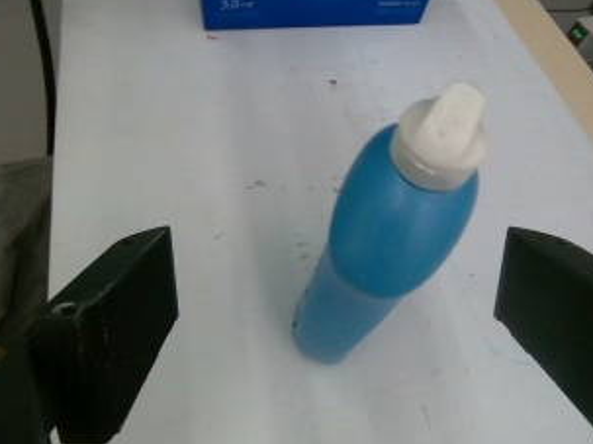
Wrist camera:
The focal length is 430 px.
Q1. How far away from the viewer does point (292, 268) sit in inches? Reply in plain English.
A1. Point (292, 268) sits about 12.7 inches away.

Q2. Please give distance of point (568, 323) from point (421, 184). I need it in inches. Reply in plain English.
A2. That's roughly 3.2 inches.

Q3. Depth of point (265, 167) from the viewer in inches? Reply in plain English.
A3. About 14.4 inches.

